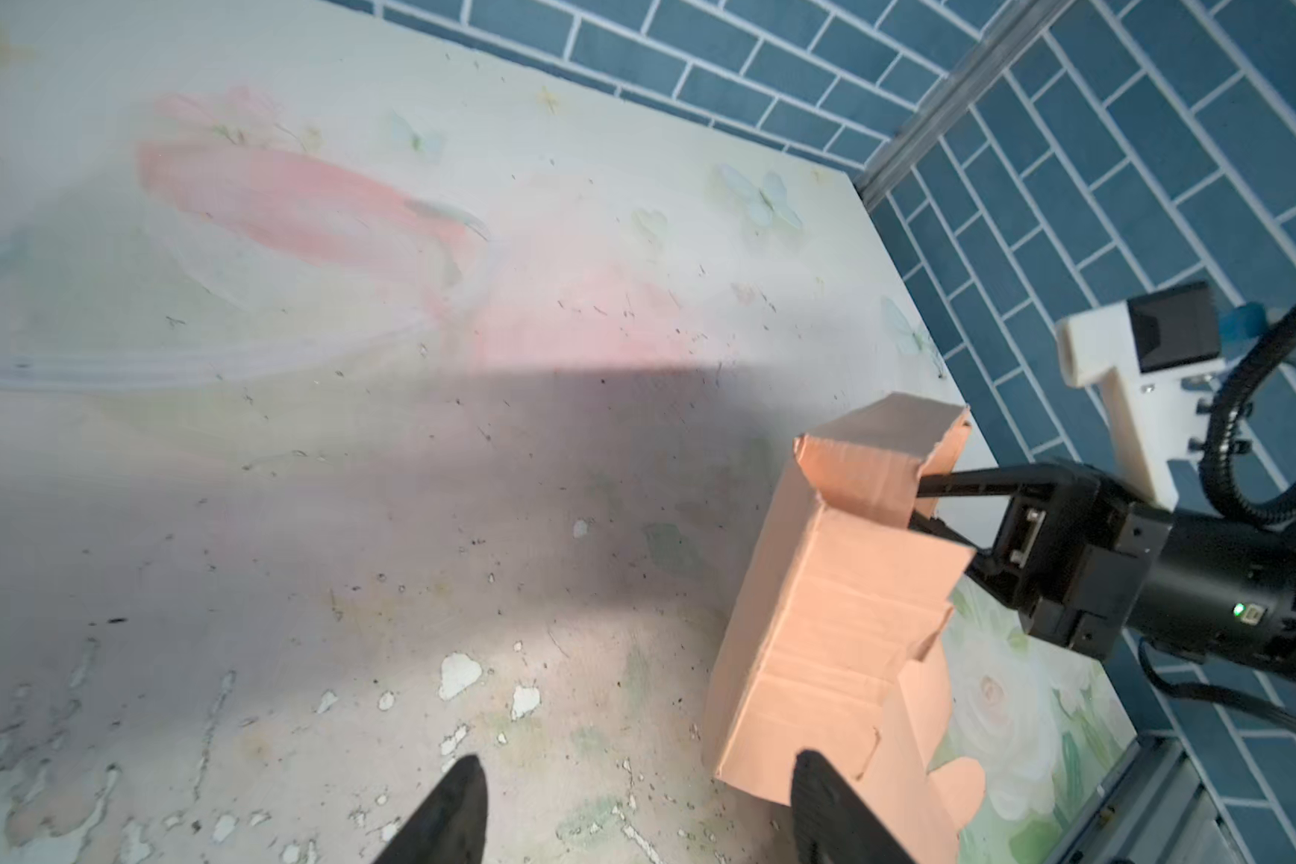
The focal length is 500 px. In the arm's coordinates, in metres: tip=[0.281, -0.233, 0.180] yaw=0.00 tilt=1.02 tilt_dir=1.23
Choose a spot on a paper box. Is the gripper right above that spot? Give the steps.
Paper box: at (831, 672)
Spot straight below the gripper: (445, 769)
Error right in the image ≈ 0.085 m
Error up in the image ≈ 0.025 m
Image right, in the arm's axes = (cos(yaw), sin(yaw)) = (cos(0.00), sin(0.00)) = (1.000, 0.000)
Image up, in the arm's axes = (-sin(yaw), cos(yaw)) = (0.000, 1.000)
Move = error right × image right + error up × image up = 0.085 × (1.000, 0.000) + 0.025 × (0.000, 1.000) = (0.085, 0.025) m
Goal = tip + move = (0.281, -0.233) + (0.085, 0.025) = (0.366, -0.208) m
Length of the move = √(0.085² + 0.025²) = 0.089 m
Lined up (within 0.02 m)? 0.089 ≥ 0.02, so no
